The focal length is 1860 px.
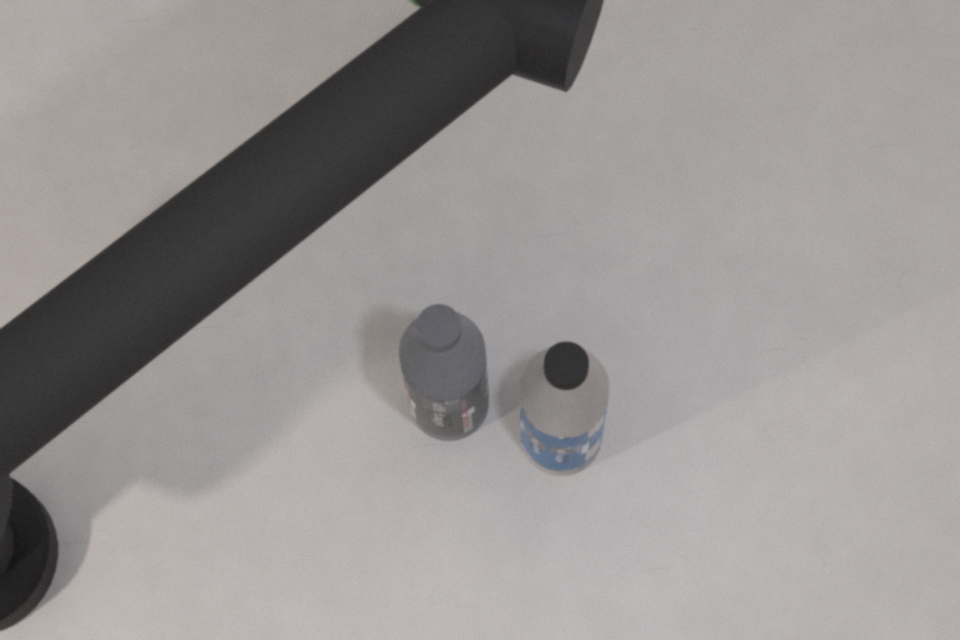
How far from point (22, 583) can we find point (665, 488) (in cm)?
47.6

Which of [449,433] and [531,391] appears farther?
[449,433]

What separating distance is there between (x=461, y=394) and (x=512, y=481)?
126 mm

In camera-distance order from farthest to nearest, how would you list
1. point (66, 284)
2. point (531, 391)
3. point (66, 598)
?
point (66, 598), point (531, 391), point (66, 284)

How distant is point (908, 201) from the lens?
4.793ft

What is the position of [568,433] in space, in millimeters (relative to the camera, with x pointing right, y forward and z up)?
(61, 1280, -78)

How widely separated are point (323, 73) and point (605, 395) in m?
0.403

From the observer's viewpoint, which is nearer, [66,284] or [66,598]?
[66,284]

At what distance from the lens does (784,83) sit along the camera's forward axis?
149.5 centimetres

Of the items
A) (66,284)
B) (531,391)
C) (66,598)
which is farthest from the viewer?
(66,598)

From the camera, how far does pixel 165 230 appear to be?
1.111m

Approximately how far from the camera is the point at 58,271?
1459mm

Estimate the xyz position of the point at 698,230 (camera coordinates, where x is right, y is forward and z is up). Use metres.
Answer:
(0.171, 1.457, 0.070)

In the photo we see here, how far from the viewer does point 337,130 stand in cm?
114.3

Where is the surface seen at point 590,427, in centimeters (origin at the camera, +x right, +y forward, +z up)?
(7.6, 128.6, -7.4)

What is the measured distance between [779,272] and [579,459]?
0.749ft

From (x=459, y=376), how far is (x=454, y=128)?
28.7 cm

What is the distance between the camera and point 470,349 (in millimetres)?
1272

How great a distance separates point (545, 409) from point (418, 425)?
6.75 inches

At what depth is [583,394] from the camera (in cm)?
125.2

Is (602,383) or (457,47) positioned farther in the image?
(602,383)

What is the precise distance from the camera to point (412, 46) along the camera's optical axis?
1.169m

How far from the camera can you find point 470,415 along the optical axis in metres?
1.360
